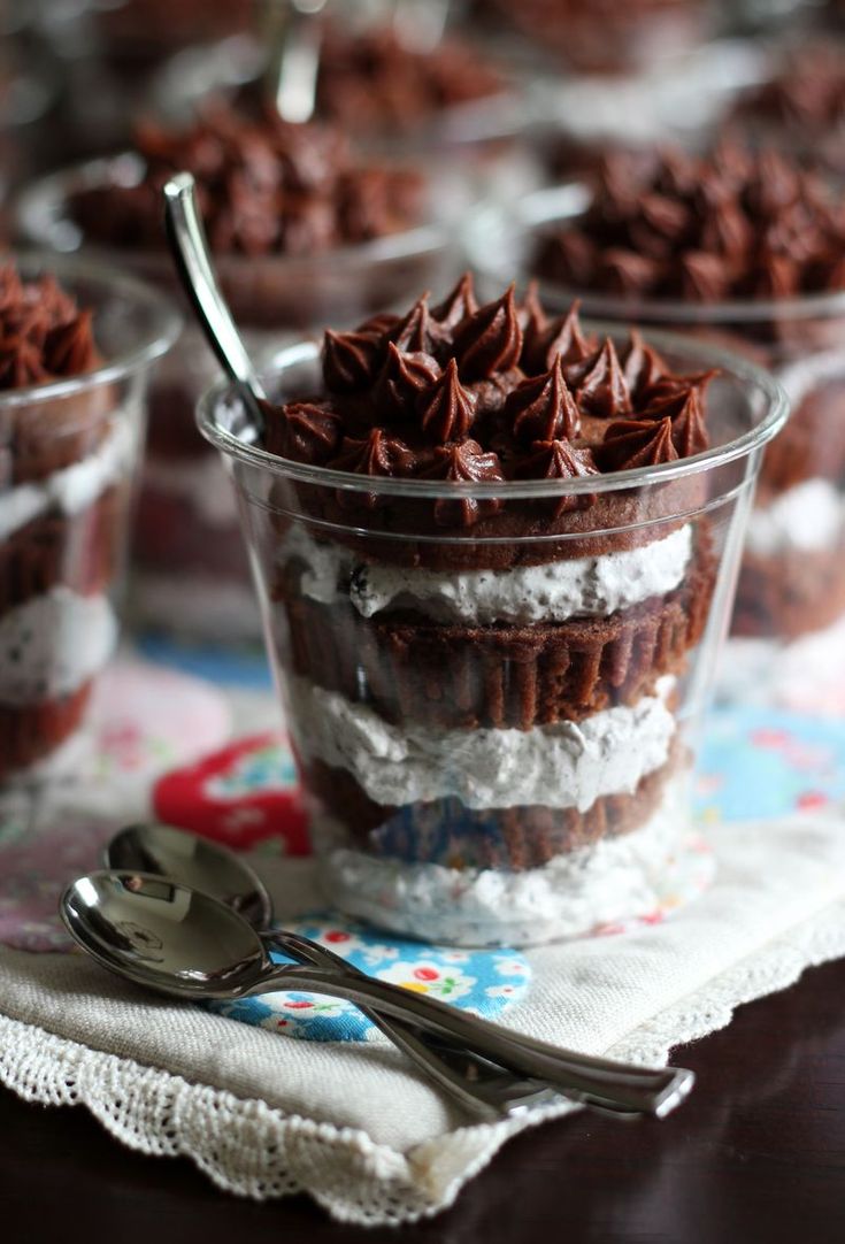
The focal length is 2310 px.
The width across the cupcake in plastic cup at pixel x=498, y=606 works out to 100 millimeters.
Relative to the camera, the spoon bowl at pixel x=163, y=934 sits at a depth of 356 millimeters.
Measured from the camera, the metal spoon at pixel x=244, y=967 is 350 millimeters away.
The metal spoon at pixel x=244, y=967 and the spoon bowl at pixel x=163, y=934 are 15 millimeters apart.
